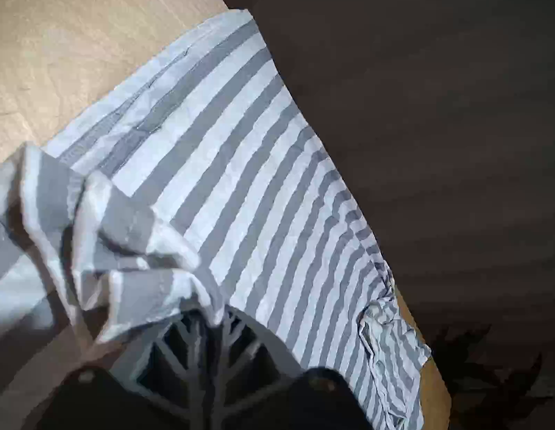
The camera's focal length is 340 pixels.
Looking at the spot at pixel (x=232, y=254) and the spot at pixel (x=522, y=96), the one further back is the spot at pixel (x=522, y=96).
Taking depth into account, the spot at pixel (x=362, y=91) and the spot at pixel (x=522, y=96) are 37 centimetres apart.
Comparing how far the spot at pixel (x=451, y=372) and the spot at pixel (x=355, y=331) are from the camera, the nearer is the spot at pixel (x=355, y=331).
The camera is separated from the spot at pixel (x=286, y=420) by 6 centimetres.
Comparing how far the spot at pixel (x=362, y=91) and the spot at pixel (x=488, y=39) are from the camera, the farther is the spot at pixel (x=362, y=91).
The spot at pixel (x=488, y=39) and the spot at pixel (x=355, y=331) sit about 69 centimetres from each other.
